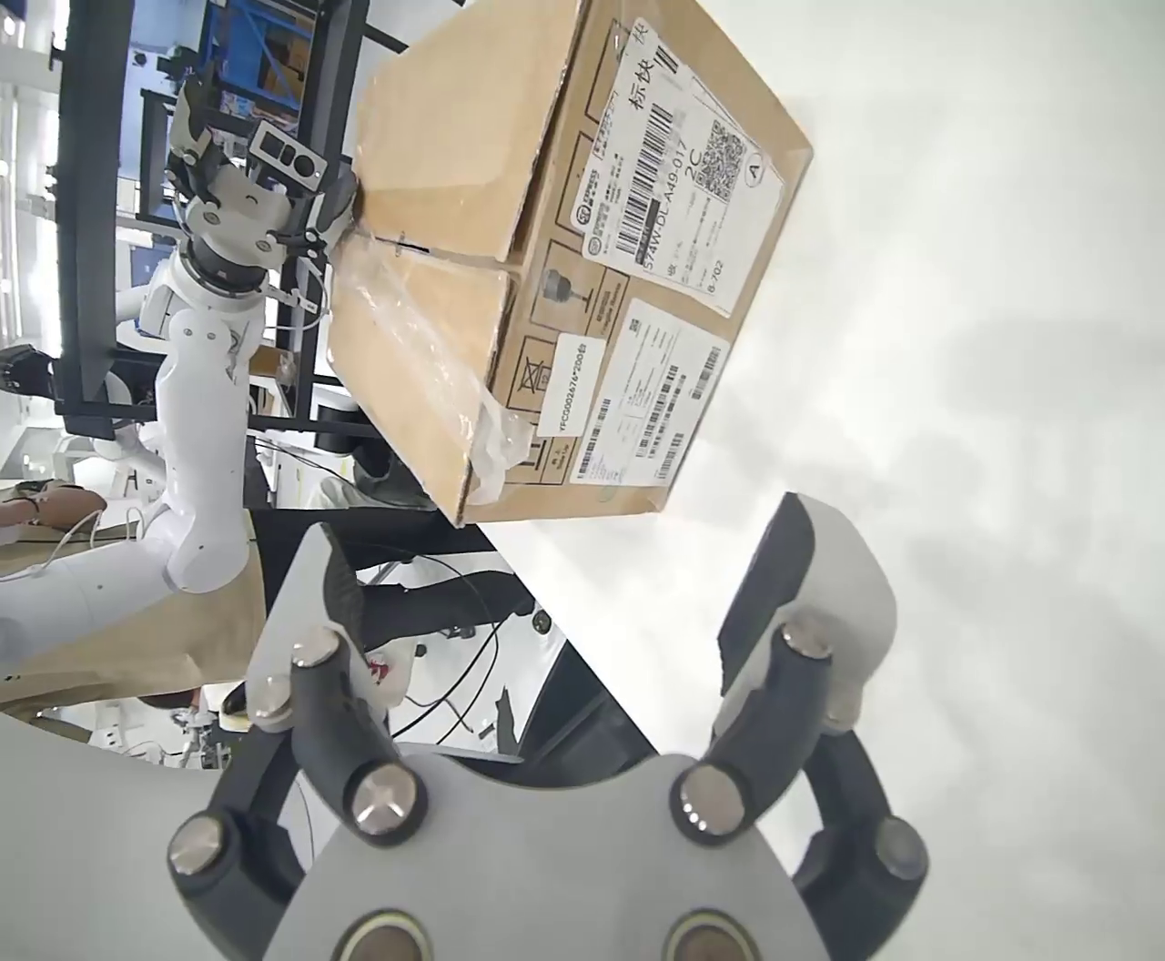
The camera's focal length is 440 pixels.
Query: Regardless of apparent size in the photo, which is smaller, the white shipping label seen at <576, 365> or the white printed label seen at <677, 201>?
Result: the white shipping label
Query: For reaching the white printed label seen at <677, 201>, does the white shipping label seen at <576, 365> go up or down in the picture?
Result: up
Query: Please state whether the box seen at <580, 181> is down or up from the white shipping label seen at <576, 365> in the image frame.
Result: up
